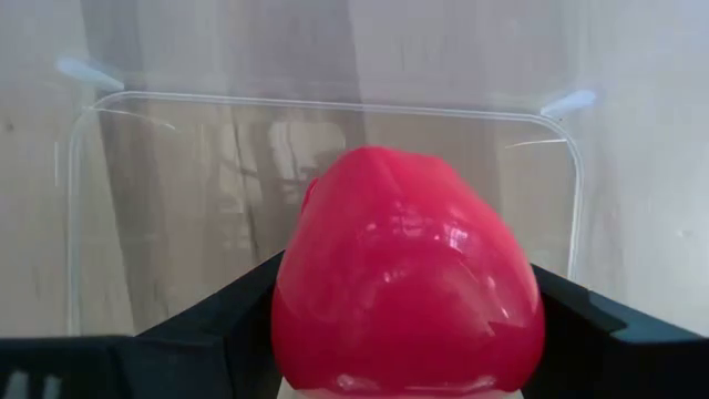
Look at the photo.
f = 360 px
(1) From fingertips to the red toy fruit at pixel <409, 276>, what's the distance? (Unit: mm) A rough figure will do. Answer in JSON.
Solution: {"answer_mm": 45}
